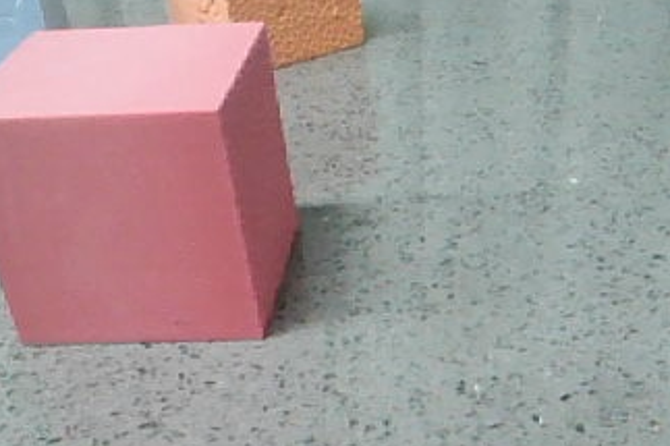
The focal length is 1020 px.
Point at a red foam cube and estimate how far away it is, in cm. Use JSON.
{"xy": [129, 177], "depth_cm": 23.0}
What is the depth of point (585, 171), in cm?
32.2
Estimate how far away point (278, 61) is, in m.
0.41
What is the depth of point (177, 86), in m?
0.23
